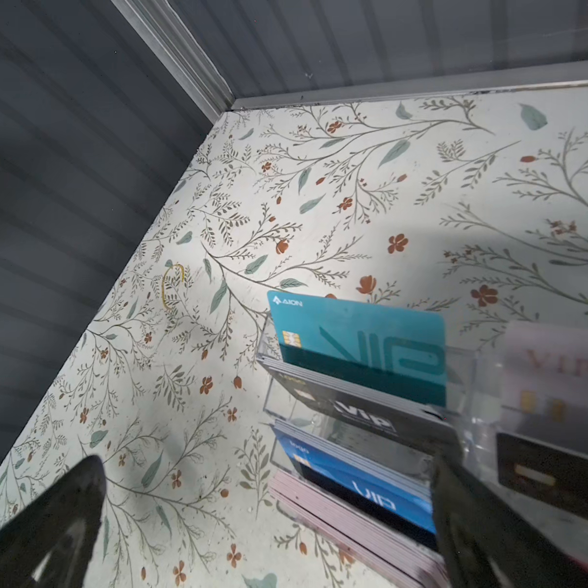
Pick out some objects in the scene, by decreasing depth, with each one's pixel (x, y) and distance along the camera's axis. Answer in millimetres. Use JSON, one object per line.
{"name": "blue VIP card", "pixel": [417, 510], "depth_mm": 143}
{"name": "teal VIP card", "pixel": [400, 352], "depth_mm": 137}

